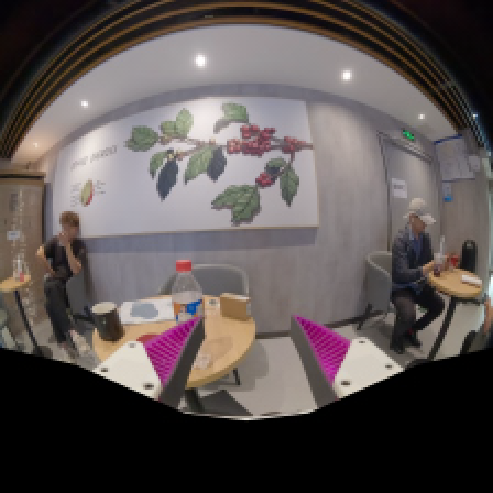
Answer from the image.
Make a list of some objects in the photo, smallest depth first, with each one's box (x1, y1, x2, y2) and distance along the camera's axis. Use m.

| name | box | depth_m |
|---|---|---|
| plastic bottle with red cap | [172, 260, 205, 324] | 0.319 |
| black cup | [92, 302, 123, 341] | 0.393 |
| round wooden table | [92, 295, 255, 390] | 0.460 |
| small wooden box | [220, 293, 251, 321] | 0.598 |
| white printed paper | [119, 299, 174, 326] | 0.626 |
| gray chair | [158, 264, 249, 385] | 1.378 |
| coffee plant wall picture | [57, 97, 319, 235] | 1.418 |
| gray chair | [357, 251, 394, 330] | 1.536 |
| white printed paper | [392, 178, 407, 198] | 1.623 |

